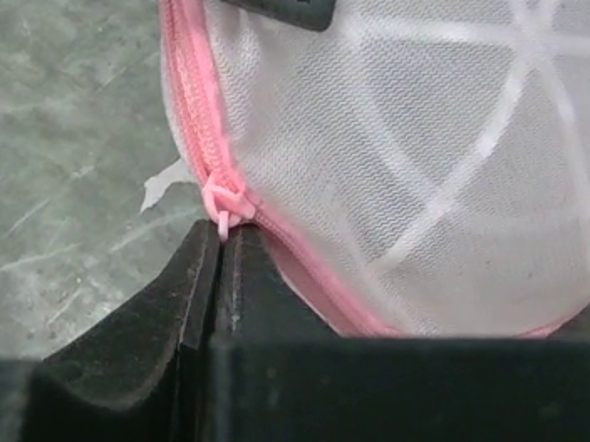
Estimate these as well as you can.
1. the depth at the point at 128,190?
Around 29.9 cm.
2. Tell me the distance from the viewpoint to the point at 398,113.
15.4 cm, roughly.
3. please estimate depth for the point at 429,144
The point at 429,144 sits about 15.6 cm away.
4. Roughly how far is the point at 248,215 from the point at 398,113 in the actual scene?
Around 4.0 cm.
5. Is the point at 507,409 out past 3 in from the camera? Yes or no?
No.
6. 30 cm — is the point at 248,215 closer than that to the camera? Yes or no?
Yes.
